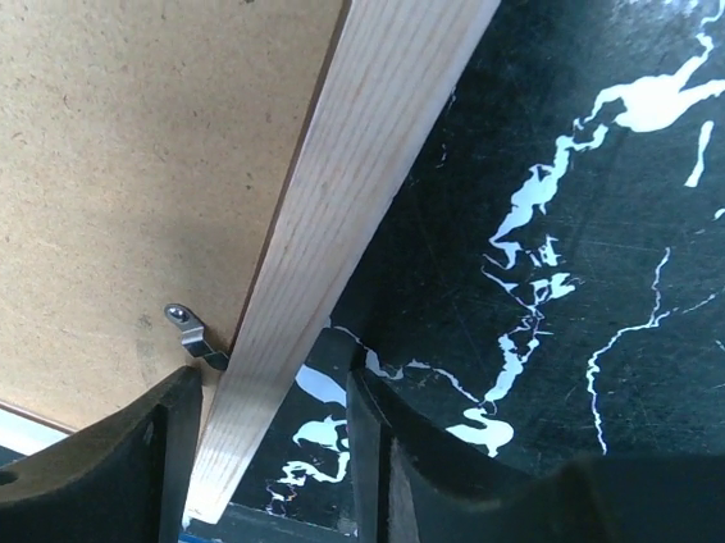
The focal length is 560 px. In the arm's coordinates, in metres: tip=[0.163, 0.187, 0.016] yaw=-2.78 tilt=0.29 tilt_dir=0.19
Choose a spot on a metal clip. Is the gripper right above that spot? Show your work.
Metal clip: at (191, 327)
Where the gripper would land: (269, 378)
Offset right in the image ≈ -0.020 m
Offset up in the image ≈ 0.016 m
Image right, in the arm's axes = (cos(yaw), sin(yaw)) = (cos(-2.78), sin(-2.78)) = (-0.935, -0.354)
Image up, in the arm's axes = (-sin(yaw), cos(yaw)) = (0.354, -0.935)
Move = offset right × image right + offset up × image up = -0.020 × (-0.935, -0.354) + 0.016 × (0.354, -0.935) = (0.024, -0.008) m
Goal = tip + move = (0.163, 0.187) + (0.024, -0.008) = (0.187, 0.179) m
Length of the move = √(0.024² + (-0.008)²) = 0.025 m
Lined up (within 0.02 m)? 0.025 ≥ 0.02, so no
